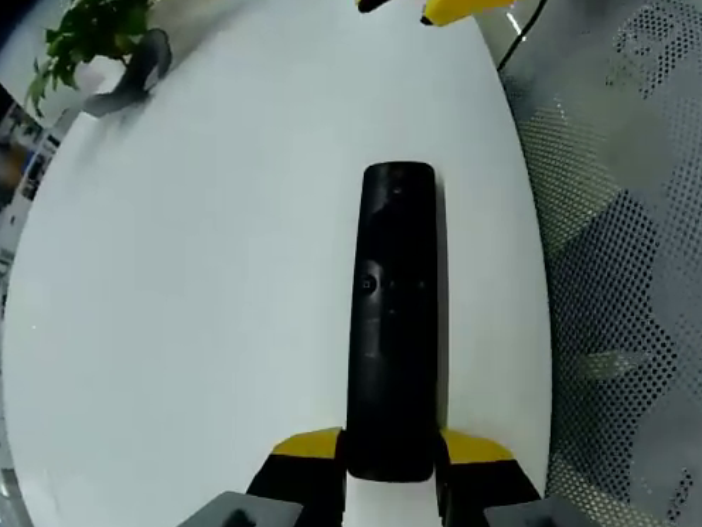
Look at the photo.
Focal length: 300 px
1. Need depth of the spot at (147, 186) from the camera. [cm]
approximately 23.0 centimetres
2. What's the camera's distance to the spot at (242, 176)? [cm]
approximately 19.4 centimetres
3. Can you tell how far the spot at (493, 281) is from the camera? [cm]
approximately 13.2 centimetres
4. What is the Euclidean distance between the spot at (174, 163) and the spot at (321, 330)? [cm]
approximately 21.0 centimetres
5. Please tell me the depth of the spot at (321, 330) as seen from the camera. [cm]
approximately 14.4 centimetres
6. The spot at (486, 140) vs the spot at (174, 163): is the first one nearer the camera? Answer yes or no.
yes
